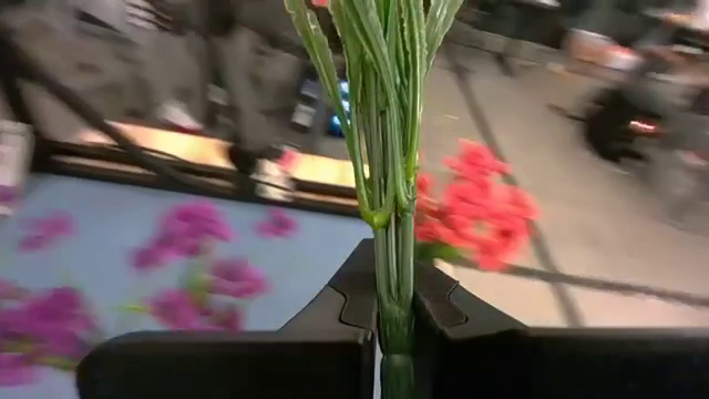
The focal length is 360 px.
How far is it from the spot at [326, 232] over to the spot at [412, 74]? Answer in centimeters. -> About 62.8 cm.
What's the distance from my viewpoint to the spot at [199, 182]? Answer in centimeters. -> About 69.7 cm.
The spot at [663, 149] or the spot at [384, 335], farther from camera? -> The spot at [663, 149].
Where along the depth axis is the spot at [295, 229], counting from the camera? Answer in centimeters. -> About 68.4 cm.
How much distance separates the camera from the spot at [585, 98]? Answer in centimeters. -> About 404.4 cm.
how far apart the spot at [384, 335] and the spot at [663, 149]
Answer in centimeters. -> About 386.8 cm.
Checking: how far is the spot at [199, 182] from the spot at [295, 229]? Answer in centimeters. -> About 20.8 cm.
